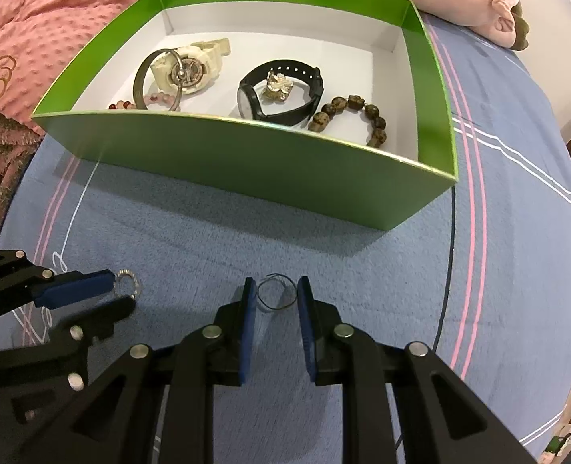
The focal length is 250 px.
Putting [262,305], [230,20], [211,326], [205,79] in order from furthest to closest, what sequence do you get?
[230,20], [205,79], [262,305], [211,326]

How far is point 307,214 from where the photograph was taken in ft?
0.489

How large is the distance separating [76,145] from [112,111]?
96mm

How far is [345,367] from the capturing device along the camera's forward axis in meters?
0.067

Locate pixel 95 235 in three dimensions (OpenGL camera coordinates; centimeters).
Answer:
(-14.2, -0.4, -14.5)

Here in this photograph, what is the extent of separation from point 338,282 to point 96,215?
18.1 cm

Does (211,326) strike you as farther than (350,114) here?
No

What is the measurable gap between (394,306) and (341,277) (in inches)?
1.52

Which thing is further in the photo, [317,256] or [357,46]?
[357,46]

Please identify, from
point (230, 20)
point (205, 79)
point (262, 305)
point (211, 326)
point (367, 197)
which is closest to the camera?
point (211, 326)

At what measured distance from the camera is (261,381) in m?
0.123

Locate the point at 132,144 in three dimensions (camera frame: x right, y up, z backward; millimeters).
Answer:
(-88, 50, -115)

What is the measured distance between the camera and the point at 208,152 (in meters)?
0.108

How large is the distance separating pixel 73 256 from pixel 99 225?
0.124 ft

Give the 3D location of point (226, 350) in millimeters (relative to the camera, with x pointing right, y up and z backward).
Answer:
(-19, -40, -74)

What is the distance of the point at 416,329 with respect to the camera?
13.0cm

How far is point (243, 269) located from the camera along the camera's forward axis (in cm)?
14.0

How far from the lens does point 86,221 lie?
147mm

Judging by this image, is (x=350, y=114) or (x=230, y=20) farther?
(x=230, y=20)

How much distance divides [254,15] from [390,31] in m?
0.142

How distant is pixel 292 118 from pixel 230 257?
0.096 meters

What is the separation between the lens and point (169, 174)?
15.0 cm

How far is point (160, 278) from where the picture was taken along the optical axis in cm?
13.8
